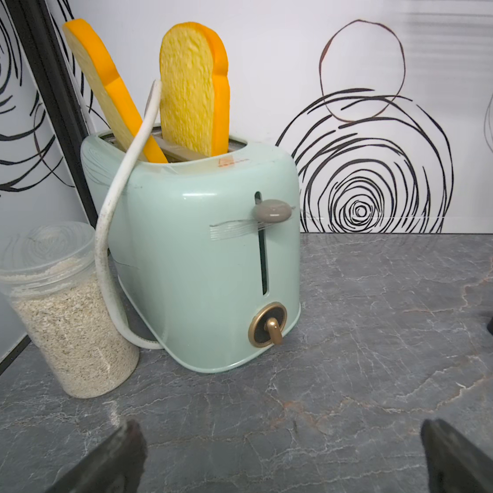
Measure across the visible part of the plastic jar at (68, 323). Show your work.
Actual span ≈ 13.3 cm
Edge pixels: (33, 229), (95, 396)
Span in the image = sqrt((95 - 33)^2 + (396 - 229)^2) = 178 px
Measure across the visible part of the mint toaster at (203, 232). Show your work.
Actual span ≈ 15.8 cm
Edge pixels: (202, 157), (205, 372)
Span in the image = sqrt((205 - 202)^2 + (372 - 157)^2) = 215 px
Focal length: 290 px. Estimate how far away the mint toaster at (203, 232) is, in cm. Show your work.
Distance from the camera = focal length * actual span / span in the image = 290 * 15.8 / 215 = 21.3 cm
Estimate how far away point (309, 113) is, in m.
0.439
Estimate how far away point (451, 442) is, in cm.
7.9
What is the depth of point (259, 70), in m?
0.411
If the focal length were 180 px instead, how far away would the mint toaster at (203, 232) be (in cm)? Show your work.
Distance from the camera = focal length * actual span / span in the image = 180 * 15.8 / 215 = 13.2 cm
